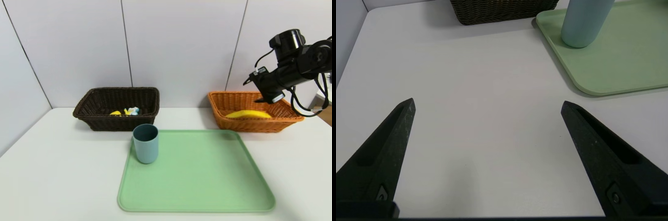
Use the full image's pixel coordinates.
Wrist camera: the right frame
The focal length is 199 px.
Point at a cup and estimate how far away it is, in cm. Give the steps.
Location: (585, 21)
Edges: (565, 15), (602, 26)
Apparent size = √((602 − 565)² + (26 − 15)²) = 39 px
Real size ≈ 6.7 cm
Depth = focal length × real size / apparent size = 199 × 6.7 / 39 = 34.2 cm
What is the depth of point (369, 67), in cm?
41.0
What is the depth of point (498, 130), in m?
0.295
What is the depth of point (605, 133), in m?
0.092
